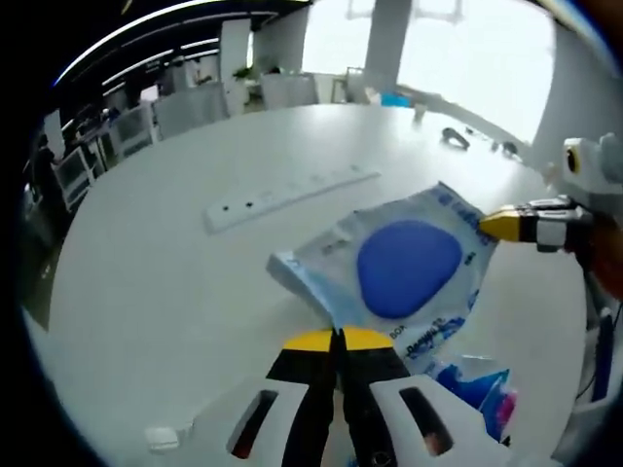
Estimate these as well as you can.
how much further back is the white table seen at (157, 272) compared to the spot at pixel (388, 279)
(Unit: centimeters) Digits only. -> 3.0
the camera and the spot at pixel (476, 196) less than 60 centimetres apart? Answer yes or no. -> yes
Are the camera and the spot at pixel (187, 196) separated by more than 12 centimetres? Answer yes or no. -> yes
